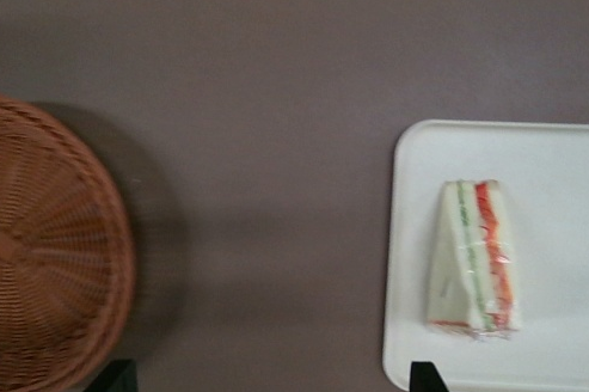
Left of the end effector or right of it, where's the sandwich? right
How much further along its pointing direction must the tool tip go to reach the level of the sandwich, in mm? 256
